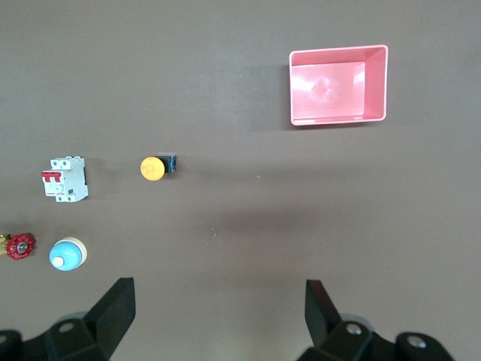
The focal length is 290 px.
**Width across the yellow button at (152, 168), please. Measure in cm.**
3.9cm

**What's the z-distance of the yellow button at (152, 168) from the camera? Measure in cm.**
46.7cm

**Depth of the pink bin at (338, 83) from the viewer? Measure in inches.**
19.7in

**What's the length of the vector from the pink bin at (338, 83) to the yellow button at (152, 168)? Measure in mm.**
346mm

